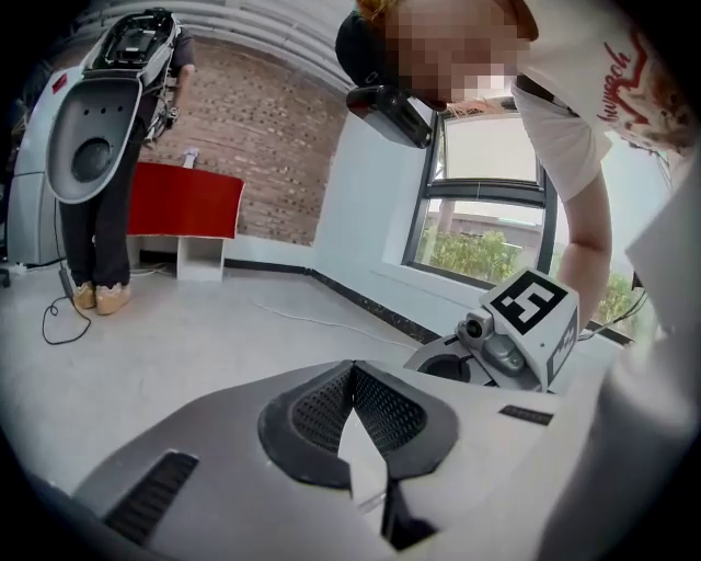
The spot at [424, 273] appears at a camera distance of 912 mm.
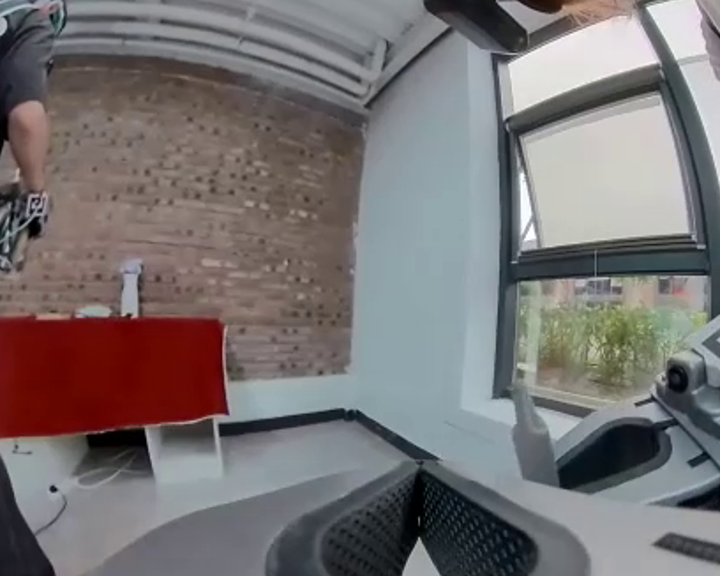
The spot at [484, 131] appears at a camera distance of 1214 mm.
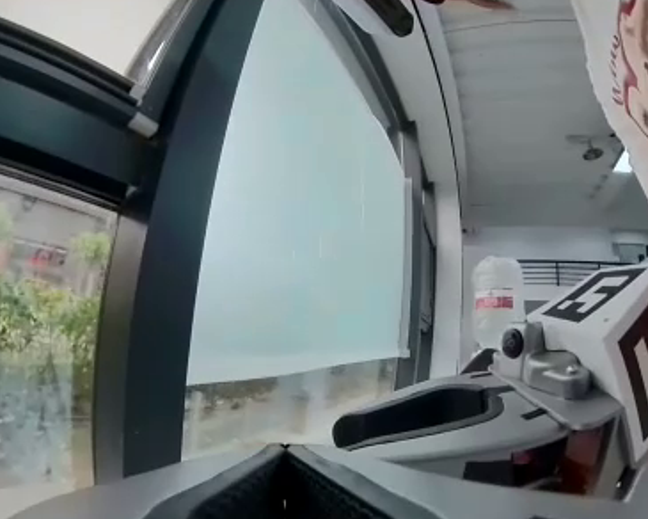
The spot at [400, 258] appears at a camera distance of 1754 mm.
